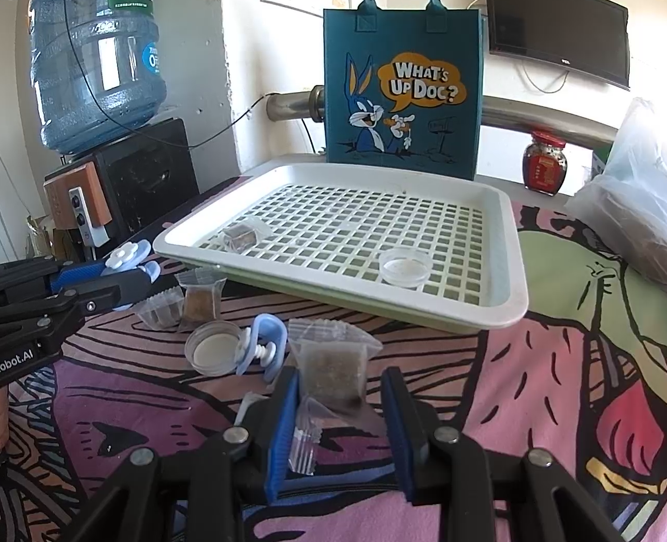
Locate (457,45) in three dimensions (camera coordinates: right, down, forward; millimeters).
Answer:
(181, -342, 361)

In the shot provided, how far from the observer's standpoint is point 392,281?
22.7cm

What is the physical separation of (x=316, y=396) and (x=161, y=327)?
0.174 meters

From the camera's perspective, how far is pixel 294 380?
0.105 meters

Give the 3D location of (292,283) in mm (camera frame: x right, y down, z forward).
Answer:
(-27, 8, 207)

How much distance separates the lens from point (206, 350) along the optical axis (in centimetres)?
19.9

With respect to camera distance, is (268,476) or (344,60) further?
(344,60)

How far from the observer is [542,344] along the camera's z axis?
184mm

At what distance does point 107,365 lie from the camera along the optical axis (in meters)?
0.190

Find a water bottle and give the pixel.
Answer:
(96, 47)

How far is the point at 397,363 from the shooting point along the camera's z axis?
0.607ft

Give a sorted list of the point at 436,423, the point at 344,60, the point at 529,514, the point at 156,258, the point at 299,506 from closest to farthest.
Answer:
1. the point at 529,514
2. the point at 436,423
3. the point at 299,506
4. the point at 156,258
5. the point at 344,60

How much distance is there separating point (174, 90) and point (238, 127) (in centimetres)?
18.6

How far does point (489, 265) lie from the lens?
24.8 cm

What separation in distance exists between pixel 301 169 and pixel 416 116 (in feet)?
0.674

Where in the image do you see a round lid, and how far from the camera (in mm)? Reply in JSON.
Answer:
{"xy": [213, 347], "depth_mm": 201}

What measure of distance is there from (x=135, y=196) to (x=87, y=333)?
12.21 inches

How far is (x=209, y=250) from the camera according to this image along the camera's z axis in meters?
0.240

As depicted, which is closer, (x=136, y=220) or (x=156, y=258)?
(x=156, y=258)
